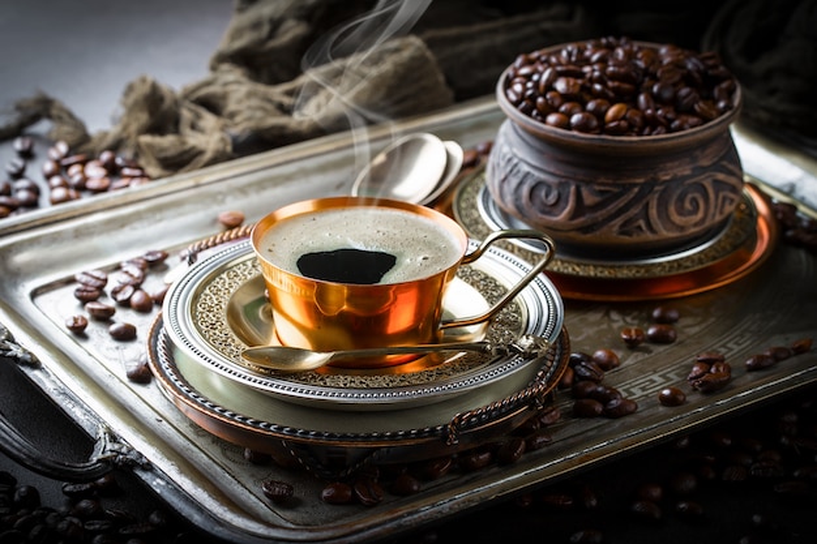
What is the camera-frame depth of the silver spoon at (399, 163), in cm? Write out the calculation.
Edges: (361, 170), (445, 170)
True size across the view ≈ 4.1 cm
Size in pixels = 445 − 361 = 84 px
Focal length ≈ 2180 px
Distance from the camera = focal length × true size ÷ size in pixels = 2180 × 4.1 ÷ 84 = 106.4 cm
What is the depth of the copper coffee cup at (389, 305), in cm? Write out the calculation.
Edges: (261, 271), (554, 250)
True size across the view ≈ 11.7 cm
Size in pixels = √((554 − 261)² + (271 − 250)²) = 294 px
Distance from the camera = focal length × true size ÷ size in pixels = 2180 × 11.7 ÷ 294 = 86.8 cm
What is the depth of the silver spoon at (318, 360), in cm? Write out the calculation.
Edges: (246, 360), (547, 349)
True size across the view ≈ 11.9 cm
Size in pixels = √((547 − 246)² + (360 − 349)²) = 301 px
Distance from the camera = focal length × true size ÷ size in pixels = 2180 × 11.9 ÷ 301 = 86.2 cm
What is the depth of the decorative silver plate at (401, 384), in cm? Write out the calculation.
Edges: (162, 319), (560, 332)
True size across the view ≈ 16.1 cm
Size in pixels = √((560 − 162)² + (332 − 319)²) = 398 px
Distance from the camera = focal length × true size ÷ size in pixels = 2180 × 16.1 ÷ 398 = 88.2 cm
